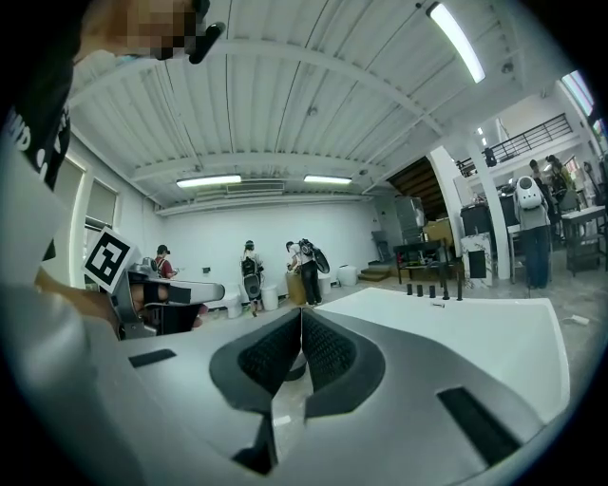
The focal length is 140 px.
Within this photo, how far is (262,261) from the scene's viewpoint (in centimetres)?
347.6

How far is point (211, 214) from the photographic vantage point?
3229mm

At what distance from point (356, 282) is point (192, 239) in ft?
14.319

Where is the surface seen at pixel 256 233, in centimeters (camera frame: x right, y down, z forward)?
(-121.4, -18.7, 354.0)

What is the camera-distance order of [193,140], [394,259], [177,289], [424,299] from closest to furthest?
[177,289]
[424,299]
[193,140]
[394,259]

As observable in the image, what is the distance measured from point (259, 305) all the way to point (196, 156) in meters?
2.958

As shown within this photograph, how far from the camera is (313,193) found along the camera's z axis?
4211mm

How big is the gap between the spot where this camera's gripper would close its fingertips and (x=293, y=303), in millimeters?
3193

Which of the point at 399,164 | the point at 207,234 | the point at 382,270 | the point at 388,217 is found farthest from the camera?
the point at 388,217

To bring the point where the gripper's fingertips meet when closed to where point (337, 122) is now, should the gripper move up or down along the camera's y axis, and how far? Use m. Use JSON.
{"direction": "up", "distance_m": 1.842}

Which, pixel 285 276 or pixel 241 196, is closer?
pixel 241 196

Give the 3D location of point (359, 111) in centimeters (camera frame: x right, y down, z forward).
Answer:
(78.8, -185.9, 158.2)

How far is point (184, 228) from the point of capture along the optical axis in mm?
2953

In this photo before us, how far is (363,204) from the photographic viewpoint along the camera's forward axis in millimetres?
4852

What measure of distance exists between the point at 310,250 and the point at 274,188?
5.317ft

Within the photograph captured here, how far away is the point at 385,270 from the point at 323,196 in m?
2.632

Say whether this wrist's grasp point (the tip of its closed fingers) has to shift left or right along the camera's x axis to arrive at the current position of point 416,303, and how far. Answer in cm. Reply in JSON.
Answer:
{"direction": "right", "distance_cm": 83.9}

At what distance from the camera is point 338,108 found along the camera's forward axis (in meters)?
1.540

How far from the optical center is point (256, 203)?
361.5cm

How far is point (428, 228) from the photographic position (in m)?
2.438

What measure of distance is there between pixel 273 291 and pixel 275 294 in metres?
0.102

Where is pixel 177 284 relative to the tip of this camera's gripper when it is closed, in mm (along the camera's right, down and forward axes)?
(-160, 4, 41)

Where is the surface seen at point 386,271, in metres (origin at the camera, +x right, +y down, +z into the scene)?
(2.204, 0.832, 3.555)

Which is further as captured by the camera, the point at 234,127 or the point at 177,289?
the point at 234,127

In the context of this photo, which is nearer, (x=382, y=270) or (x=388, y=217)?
(x=382, y=270)

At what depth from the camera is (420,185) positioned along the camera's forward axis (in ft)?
10.581

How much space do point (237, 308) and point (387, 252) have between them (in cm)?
467.8
